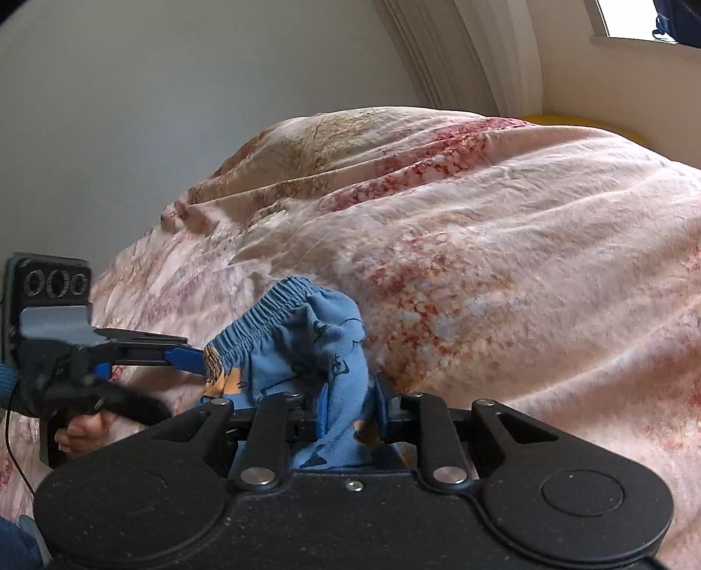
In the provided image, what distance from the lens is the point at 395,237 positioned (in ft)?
0.67

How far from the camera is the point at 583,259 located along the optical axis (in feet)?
0.40

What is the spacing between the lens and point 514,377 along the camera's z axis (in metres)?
0.12

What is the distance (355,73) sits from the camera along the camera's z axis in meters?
1.64

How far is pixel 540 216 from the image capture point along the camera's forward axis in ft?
0.49

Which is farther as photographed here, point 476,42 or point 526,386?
point 476,42

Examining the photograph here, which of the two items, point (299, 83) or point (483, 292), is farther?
point (299, 83)

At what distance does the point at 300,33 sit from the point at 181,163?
1.05 m

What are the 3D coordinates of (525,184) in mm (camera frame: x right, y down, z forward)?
(102, -74, 171)

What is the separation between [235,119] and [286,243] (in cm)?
163.7

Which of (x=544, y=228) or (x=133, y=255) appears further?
(x=133, y=255)

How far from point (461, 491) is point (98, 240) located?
1.98 metres

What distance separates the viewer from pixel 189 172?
1.46m

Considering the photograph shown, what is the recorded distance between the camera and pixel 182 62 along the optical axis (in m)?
1.18

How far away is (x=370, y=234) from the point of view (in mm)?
220

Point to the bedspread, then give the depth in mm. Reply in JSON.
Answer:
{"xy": [504, 246], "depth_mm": 150}

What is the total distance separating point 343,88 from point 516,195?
1.96m

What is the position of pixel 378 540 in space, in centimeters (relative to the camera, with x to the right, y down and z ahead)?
(0.3, 3.7, 4.0)
